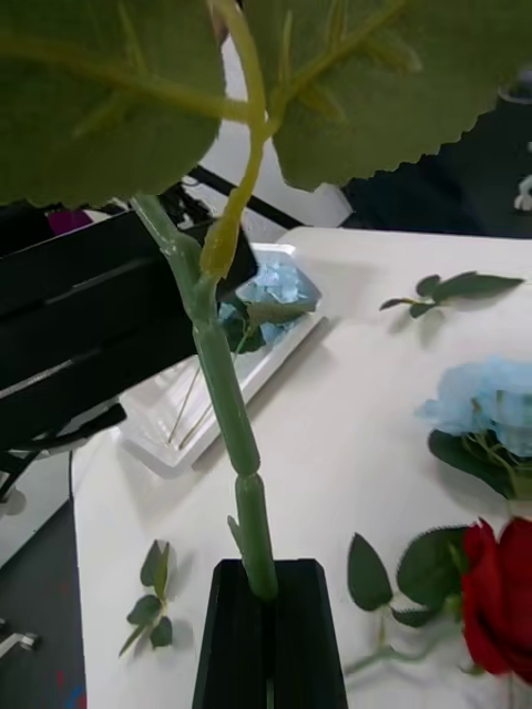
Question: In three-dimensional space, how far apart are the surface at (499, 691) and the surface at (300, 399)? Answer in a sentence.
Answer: A string stretched from the surface at (499, 691) to the surface at (300, 399) would measure 0.360 meters.

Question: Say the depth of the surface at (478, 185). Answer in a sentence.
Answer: The picture puts the surface at (478, 185) at a depth of 1.962 meters.

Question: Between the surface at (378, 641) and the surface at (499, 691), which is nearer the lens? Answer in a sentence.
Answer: Of the two, the surface at (499, 691) and the surface at (378, 641), the one nearest the camera is the surface at (499, 691).

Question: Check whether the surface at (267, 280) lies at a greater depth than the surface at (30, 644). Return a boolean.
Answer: False

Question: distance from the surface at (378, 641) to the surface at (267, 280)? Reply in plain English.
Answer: Straight-line distance, the surface at (378, 641) to the surface at (267, 280): 0.428 meters.

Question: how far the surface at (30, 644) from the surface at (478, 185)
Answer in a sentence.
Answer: The surface at (30, 644) and the surface at (478, 185) are 2.788 meters apart.

